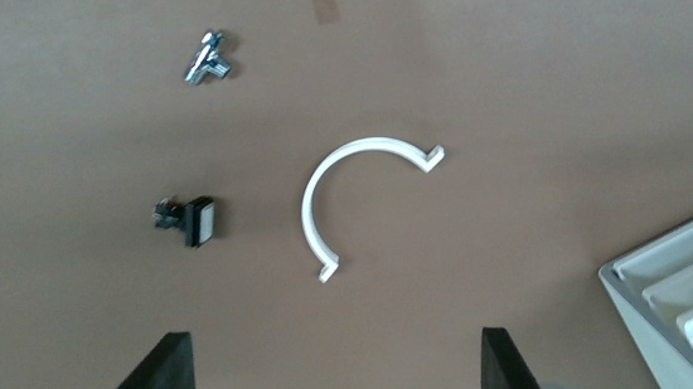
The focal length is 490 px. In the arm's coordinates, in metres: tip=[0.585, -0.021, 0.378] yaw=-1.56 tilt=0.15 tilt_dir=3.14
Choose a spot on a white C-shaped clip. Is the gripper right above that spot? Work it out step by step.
White C-shaped clip: at (423, 161)
Spot straight below the gripper: (361, 130)
Error right in the image ≈ 0.066 m
Error up in the image ≈ -0.032 m
Image right, in the arm's axes = (cos(yaw), sin(yaw)) = (cos(-1.56), sin(-1.56)) = (0.011, -1.000)
Image up, in the arm's axes = (-sin(yaw), cos(yaw)) = (1.000, 0.011)
Move = error right · image right + error up · image up = 0.066 · (0.011, -1.000) + (-0.032) · (1.000, 0.011) = (-0.031, -0.066) m
New position = tip + move = (0.585, -0.021) + (-0.031, -0.066) = (0.554, -0.087) m
Distance to move = √((-0.031)² + (-0.066)²) = 0.073 m
Lined up (within 0.02 m)? 0.073 ≥ 0.02, so no
